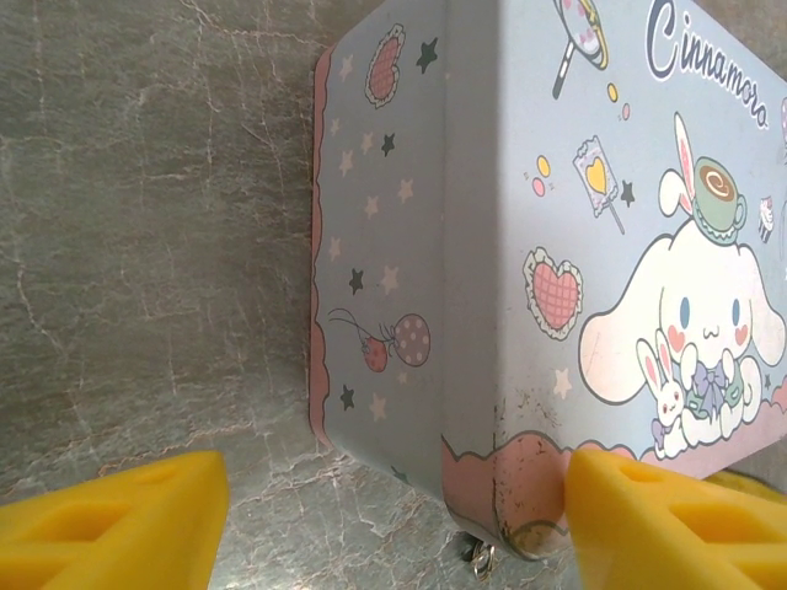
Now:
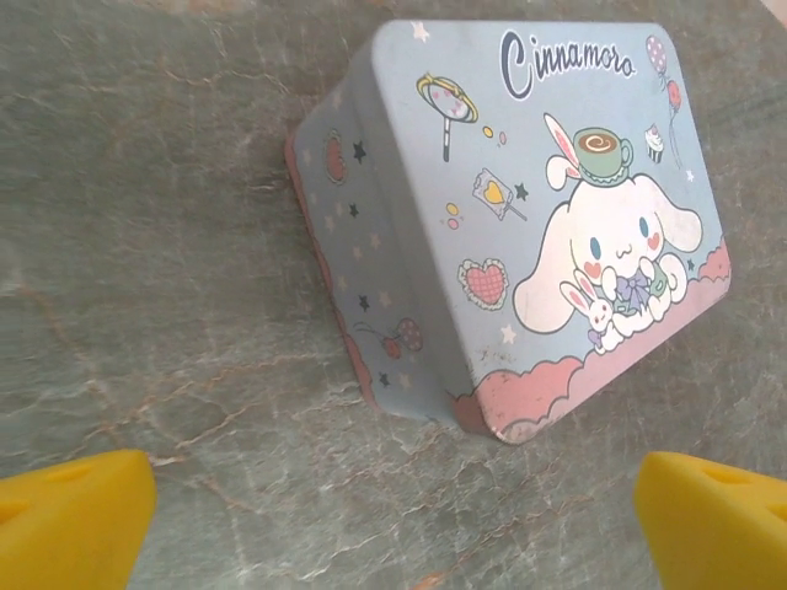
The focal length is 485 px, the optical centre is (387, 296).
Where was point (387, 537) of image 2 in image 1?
out of view
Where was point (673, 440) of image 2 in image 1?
hidden
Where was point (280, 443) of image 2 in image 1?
hidden
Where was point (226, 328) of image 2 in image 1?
[109, 401]
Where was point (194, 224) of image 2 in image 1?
[49, 238]
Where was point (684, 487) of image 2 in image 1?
on the gripper
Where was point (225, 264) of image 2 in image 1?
[105, 301]
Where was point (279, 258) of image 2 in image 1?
[196, 285]
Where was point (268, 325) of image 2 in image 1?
[179, 388]
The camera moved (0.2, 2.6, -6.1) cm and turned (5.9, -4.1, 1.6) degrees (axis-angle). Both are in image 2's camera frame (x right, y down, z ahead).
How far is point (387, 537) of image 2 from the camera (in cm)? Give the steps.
In image 1: out of view, so can't triangulate
Depth by eye: about 19.9 cm
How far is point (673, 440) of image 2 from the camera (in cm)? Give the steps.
In image 1: hidden, so can't triangulate
Depth by eye: about 32.1 cm
